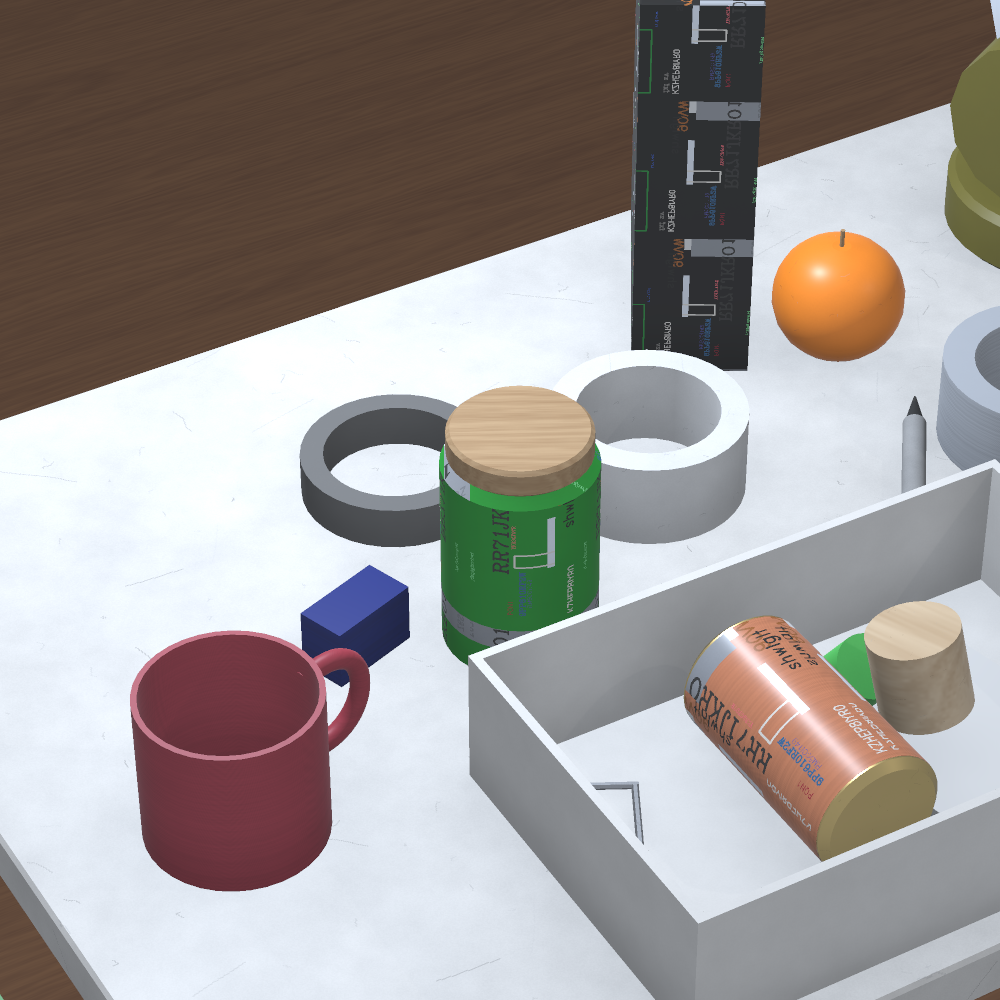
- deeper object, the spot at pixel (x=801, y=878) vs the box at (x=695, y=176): the box at (x=695, y=176)
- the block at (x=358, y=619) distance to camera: 1.7 metres
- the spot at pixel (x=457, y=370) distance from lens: 1.9 metres
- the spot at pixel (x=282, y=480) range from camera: 1.8 metres
